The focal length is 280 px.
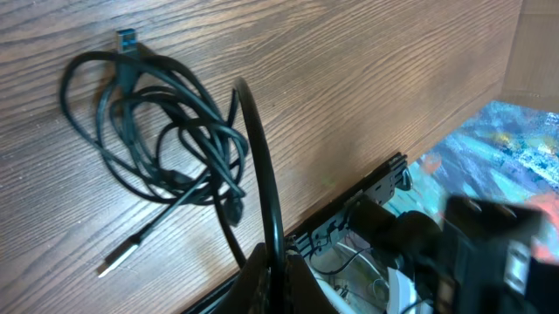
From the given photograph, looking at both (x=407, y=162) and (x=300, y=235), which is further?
(x=407, y=162)

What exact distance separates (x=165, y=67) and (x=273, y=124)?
0.151 metres

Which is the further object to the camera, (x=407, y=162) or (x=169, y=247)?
(x=407, y=162)

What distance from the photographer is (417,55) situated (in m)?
0.475

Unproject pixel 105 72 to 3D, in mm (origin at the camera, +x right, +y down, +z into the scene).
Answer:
(-150, -73, 241)

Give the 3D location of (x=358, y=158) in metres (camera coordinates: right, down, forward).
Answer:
(0.136, 0.002, 0.494)

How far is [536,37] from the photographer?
0.624 meters

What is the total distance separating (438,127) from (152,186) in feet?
1.912

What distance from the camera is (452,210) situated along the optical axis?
0.225 metres

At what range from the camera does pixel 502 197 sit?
89.8 cm

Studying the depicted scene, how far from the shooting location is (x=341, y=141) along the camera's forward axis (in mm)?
450

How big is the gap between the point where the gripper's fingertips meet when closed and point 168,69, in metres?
0.215

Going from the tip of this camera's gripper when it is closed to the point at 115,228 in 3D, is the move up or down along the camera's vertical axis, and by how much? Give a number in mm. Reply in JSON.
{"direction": "down", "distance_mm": 43}

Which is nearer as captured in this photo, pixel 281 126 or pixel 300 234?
pixel 281 126

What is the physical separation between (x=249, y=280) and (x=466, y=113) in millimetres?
760

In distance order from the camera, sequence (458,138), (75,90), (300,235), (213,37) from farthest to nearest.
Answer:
(458,138)
(300,235)
(213,37)
(75,90)

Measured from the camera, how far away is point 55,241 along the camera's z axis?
271 millimetres

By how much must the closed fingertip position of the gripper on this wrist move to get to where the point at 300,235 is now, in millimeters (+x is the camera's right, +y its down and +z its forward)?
(32, 93, 361)

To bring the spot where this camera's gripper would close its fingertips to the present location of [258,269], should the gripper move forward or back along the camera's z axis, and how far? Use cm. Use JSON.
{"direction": "back", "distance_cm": 2.1}

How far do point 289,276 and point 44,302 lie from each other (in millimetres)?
347

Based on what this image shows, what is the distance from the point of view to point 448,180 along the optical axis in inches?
40.27

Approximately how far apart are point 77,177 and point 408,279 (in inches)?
16.27

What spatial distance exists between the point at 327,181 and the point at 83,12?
375 mm

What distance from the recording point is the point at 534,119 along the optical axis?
2.367 feet

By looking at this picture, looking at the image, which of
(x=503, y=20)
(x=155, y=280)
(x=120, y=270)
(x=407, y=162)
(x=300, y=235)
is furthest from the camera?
(x=503, y=20)

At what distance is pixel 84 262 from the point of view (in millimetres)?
295

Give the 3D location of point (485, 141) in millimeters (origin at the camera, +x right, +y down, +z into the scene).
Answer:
(622, -48, 853)
